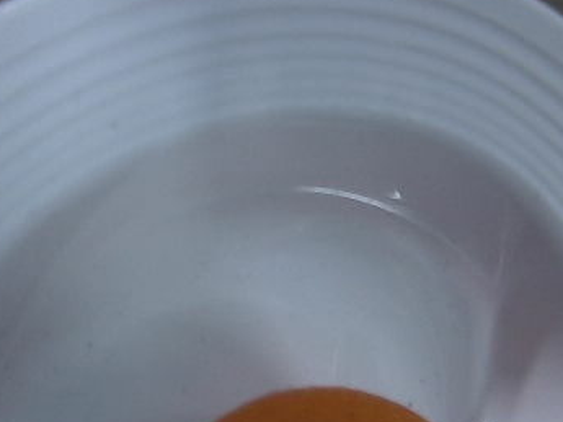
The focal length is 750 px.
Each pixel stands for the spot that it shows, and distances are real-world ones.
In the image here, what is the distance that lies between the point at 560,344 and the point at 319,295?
0.061m

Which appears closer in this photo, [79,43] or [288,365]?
[79,43]

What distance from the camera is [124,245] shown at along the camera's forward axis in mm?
139

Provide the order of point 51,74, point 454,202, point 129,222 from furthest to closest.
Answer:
point 454,202 → point 129,222 → point 51,74

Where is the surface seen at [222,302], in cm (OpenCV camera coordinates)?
(-1.3, 2.0, 16.0)

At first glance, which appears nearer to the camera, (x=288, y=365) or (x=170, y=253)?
(x=170, y=253)

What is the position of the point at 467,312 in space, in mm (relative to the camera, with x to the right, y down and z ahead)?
(45, 25, 182)

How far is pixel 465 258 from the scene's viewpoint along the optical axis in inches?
6.79

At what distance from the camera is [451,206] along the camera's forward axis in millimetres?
162

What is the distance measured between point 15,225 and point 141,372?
0.048 m

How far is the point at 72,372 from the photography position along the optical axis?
0.147m

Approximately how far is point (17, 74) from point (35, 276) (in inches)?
1.43

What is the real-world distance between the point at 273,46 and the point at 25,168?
46mm

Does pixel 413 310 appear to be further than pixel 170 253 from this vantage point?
Yes

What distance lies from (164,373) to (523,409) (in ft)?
0.304

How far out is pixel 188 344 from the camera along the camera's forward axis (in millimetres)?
160

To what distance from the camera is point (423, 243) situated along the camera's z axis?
0.555ft

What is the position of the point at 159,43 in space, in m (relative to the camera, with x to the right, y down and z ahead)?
(-0.019, -0.027, 0.122)

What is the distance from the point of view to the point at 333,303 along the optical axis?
0.563 ft

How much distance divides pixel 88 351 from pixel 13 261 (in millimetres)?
29

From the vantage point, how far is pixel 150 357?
15.6cm

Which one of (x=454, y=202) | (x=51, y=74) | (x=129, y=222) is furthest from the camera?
(x=454, y=202)

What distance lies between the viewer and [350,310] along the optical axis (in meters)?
0.174
